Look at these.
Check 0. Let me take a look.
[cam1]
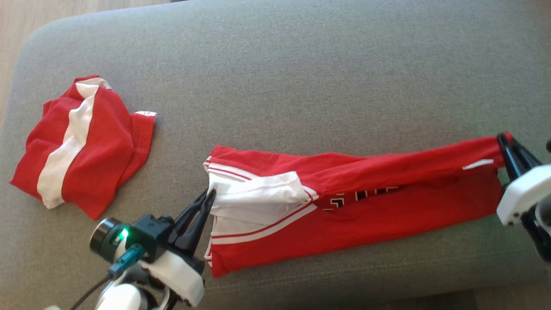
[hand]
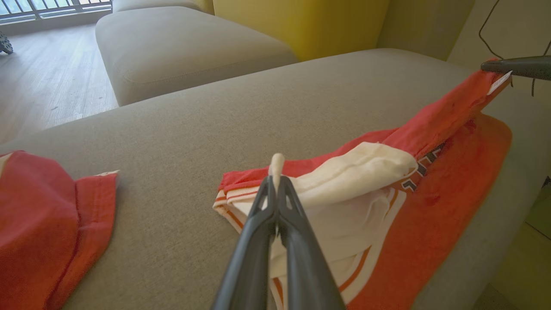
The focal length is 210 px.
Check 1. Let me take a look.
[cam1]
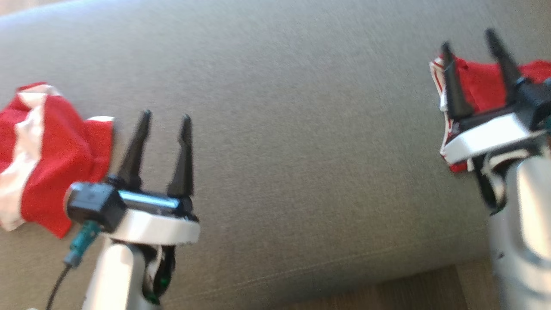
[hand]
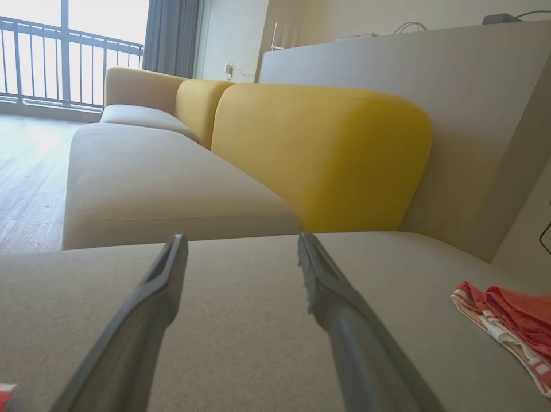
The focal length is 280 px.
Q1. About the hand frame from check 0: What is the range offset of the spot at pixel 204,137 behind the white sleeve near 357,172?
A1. Roughly 13.7 centimeters.

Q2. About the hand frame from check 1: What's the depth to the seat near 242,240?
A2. 45.1 centimeters from the camera.

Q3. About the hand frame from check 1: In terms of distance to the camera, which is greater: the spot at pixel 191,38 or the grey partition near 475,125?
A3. Looks like the spot at pixel 191,38.

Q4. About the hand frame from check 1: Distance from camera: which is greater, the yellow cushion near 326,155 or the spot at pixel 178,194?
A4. My answer is the yellow cushion near 326,155.

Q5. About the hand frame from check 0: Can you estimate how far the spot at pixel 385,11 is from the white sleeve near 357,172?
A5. Estimated: 84.9 centimeters.

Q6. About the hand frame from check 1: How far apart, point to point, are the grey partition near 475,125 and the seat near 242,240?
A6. 67.7 centimeters

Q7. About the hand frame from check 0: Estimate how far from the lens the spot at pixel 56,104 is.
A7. Maybe 107.0 centimeters.

